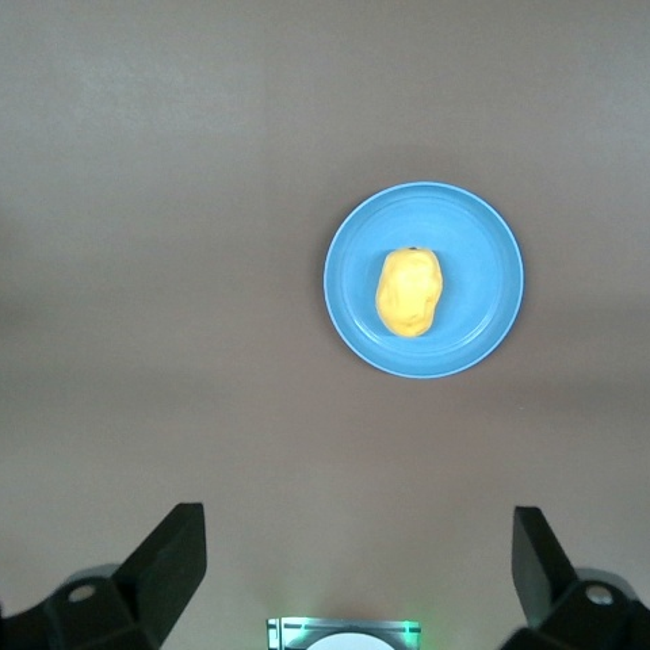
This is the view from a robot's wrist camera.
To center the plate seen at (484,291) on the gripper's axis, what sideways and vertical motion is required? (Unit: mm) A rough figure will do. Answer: right 103 and up 52
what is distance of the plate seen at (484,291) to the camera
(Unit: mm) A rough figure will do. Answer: 543
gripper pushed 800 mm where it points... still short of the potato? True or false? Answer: False.
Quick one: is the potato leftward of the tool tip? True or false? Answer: False.
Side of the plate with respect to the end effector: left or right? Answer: right
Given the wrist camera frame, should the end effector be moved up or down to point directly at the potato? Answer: up
